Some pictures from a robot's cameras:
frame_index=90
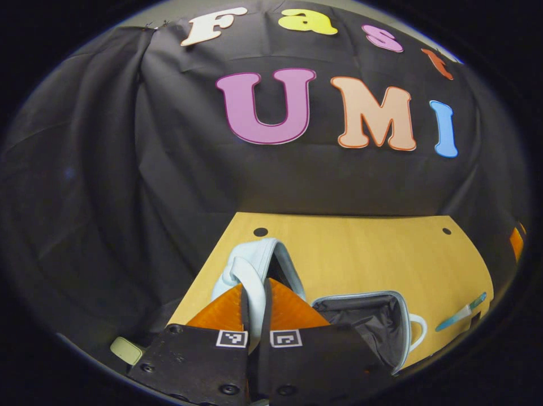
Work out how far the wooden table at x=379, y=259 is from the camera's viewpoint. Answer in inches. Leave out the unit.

18.7

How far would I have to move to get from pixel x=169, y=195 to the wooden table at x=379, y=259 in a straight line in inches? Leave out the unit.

32.8

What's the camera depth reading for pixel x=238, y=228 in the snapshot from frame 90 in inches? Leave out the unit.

25.9

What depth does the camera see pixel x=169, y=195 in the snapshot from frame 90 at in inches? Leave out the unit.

26.6

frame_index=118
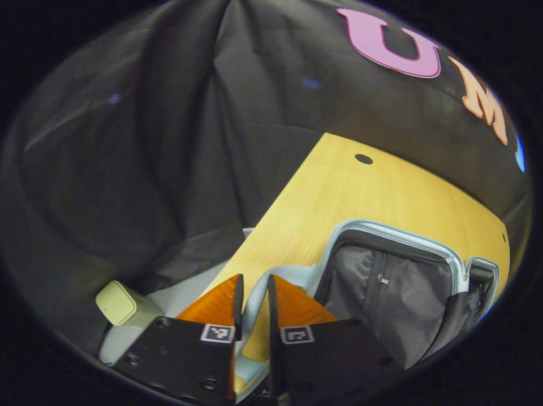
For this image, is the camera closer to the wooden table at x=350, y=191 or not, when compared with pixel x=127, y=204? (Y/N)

Y

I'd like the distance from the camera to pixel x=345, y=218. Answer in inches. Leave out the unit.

11.2

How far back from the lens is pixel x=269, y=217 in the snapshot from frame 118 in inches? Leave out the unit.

10.8

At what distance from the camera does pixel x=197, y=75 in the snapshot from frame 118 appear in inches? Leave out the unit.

13.6

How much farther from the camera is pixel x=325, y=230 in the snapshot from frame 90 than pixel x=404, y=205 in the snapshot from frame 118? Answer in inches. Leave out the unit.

12.0

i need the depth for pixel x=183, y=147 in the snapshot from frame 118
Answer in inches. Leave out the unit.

18.4

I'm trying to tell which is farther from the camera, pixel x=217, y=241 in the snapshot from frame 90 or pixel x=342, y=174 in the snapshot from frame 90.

pixel x=217, y=241 in the snapshot from frame 90

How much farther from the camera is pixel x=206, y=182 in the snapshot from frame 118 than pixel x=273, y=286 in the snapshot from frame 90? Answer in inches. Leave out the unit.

19.0

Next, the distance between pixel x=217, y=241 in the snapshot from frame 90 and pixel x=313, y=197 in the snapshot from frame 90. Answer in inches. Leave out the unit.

20.3

